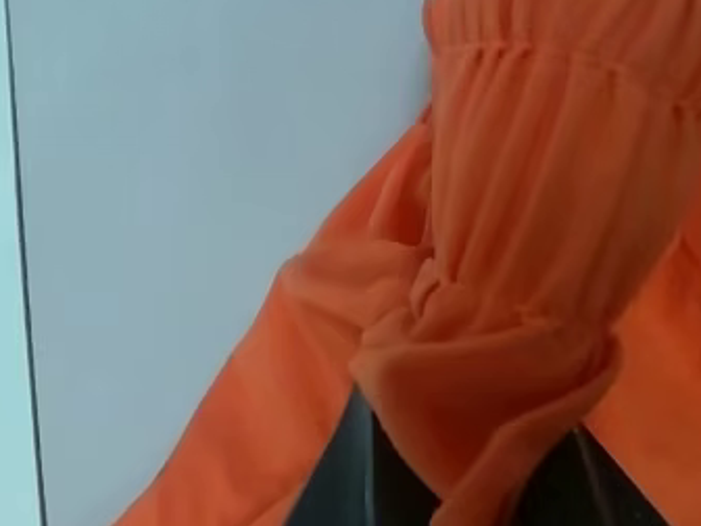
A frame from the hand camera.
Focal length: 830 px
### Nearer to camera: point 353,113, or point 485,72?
point 485,72

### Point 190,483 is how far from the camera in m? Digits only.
0.199

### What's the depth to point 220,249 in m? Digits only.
0.265

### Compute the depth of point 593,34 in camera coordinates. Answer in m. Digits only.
0.064

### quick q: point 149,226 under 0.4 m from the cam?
Yes

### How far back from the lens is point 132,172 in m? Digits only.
0.284

